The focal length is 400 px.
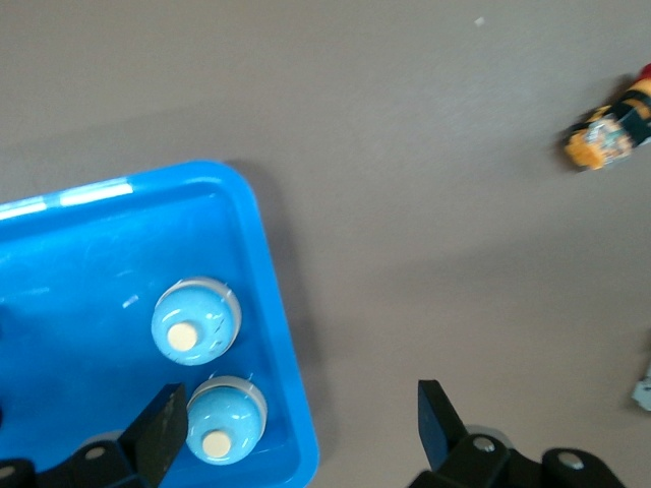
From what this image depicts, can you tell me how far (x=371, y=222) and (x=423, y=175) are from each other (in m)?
0.053

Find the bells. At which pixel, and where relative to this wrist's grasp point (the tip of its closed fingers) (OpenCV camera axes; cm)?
(196,321), offset (-7.9, -0.8, 10.6)

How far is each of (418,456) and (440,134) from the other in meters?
0.271

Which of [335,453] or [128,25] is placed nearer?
[128,25]

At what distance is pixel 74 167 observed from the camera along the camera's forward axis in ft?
0.952

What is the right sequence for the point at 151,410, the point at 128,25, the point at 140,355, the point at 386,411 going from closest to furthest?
1. the point at 151,410
2. the point at 128,25
3. the point at 140,355
4. the point at 386,411

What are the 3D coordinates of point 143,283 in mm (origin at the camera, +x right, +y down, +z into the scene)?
(-141, 29, 301)

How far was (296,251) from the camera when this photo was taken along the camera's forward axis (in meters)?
0.306

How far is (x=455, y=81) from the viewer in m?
0.291

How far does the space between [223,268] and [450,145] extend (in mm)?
197

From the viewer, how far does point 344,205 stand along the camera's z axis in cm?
30.2

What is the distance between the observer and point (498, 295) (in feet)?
1.045

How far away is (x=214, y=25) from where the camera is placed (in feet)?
0.917

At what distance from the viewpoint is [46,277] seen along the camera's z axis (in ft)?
0.973

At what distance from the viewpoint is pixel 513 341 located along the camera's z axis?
325 mm

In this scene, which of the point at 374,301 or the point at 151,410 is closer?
the point at 151,410

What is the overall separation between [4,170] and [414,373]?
353 millimetres

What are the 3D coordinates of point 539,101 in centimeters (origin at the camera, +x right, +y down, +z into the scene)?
(16.0, -11.0, 29.6)
